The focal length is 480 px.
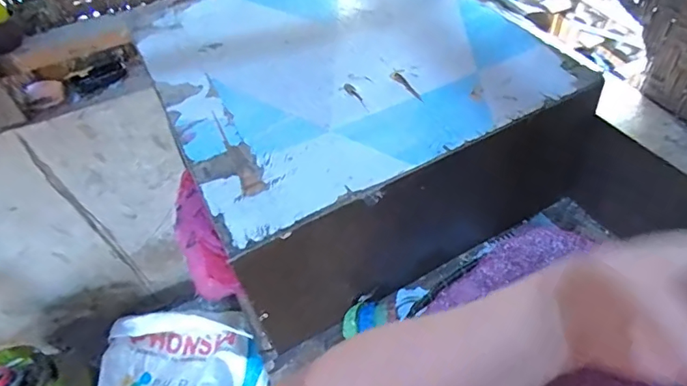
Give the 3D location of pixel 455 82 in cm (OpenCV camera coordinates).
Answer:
(15.3, -15.0, 63.9)

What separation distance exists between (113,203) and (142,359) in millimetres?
464

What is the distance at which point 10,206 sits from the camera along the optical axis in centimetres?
116.1

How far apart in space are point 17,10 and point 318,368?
1.03 metres

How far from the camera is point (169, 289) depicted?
1573 millimetres

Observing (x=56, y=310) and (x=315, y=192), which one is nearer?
(x=315, y=192)

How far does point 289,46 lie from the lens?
742 mm

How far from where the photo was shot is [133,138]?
1149 mm

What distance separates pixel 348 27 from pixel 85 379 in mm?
1137

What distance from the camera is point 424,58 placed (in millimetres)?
692

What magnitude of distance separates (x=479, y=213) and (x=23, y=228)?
1091mm

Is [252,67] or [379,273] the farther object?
[252,67]

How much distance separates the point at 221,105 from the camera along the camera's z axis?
65.9 centimetres

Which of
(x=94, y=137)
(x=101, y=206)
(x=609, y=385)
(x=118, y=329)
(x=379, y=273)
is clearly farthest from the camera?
(x=118, y=329)

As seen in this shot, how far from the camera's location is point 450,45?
27.68 inches

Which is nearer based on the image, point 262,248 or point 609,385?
point 609,385

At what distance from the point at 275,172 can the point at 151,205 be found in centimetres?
86.3

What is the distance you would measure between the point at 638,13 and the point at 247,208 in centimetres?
71.0

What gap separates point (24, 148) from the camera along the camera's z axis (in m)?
1.07

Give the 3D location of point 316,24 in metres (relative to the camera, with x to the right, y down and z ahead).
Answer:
(-0.043, -0.281, 0.794)

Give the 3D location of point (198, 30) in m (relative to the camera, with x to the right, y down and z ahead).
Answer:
(-0.236, -0.270, 0.808)

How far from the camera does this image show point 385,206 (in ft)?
1.81

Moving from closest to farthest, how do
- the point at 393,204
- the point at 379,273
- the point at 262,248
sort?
the point at 262,248, the point at 393,204, the point at 379,273
